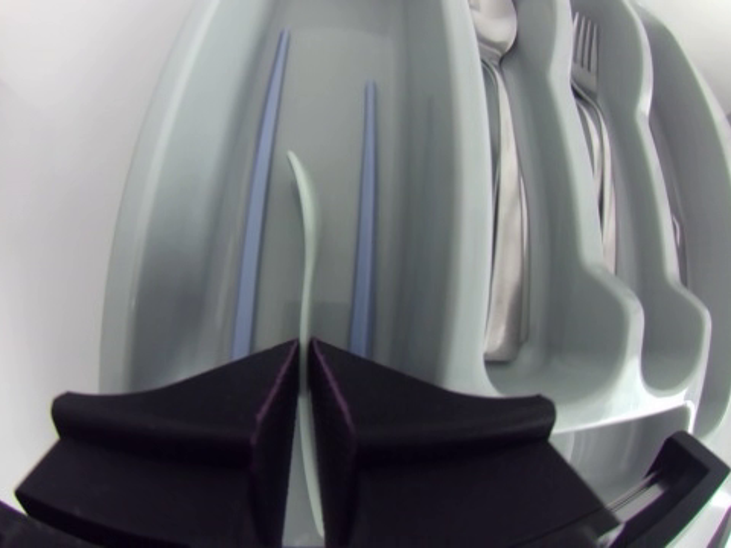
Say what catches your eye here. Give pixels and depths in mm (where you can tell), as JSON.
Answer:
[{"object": "thin pale green utensil", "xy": [309, 229], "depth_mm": 121}, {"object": "fork", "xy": [593, 92]}, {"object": "spoon", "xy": [498, 152], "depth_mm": 131}]

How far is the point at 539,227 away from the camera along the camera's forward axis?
0.435ft

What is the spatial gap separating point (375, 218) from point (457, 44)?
6.8 cm

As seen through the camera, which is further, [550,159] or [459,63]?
[550,159]

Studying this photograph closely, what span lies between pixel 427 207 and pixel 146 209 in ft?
0.253

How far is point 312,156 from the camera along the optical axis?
5.13 inches

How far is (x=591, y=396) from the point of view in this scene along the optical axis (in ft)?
0.271

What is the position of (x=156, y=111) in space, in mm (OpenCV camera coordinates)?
(-54, -43, 72)

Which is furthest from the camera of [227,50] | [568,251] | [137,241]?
[568,251]

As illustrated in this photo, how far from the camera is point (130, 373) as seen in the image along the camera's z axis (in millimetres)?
68

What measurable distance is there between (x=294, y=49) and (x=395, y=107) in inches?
2.27

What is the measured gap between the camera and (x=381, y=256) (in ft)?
0.406

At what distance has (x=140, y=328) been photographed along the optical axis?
0.072m

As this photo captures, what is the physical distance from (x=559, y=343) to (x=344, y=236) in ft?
0.302

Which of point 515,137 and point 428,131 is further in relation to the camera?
point 515,137

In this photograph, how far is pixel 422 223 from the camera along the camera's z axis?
0.337 feet

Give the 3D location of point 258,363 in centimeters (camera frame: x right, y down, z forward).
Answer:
(-2.4, 2.0, 7.4)

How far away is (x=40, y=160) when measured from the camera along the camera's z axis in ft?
0.371
